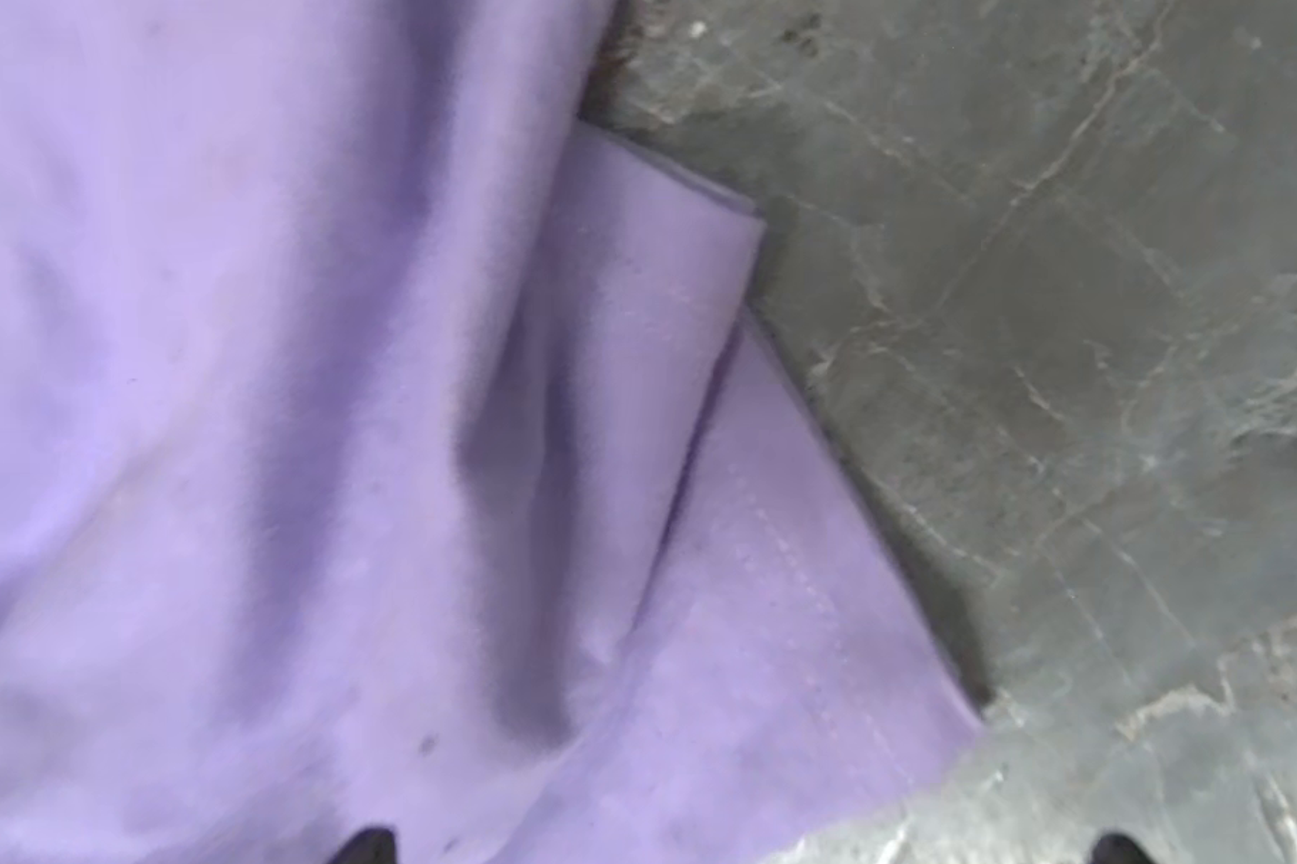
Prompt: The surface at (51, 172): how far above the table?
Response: 31mm.

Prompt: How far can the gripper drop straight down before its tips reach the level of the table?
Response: 60mm.

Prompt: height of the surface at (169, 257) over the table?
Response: 30mm.

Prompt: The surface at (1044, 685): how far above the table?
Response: 0mm.

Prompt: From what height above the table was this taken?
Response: 150mm.

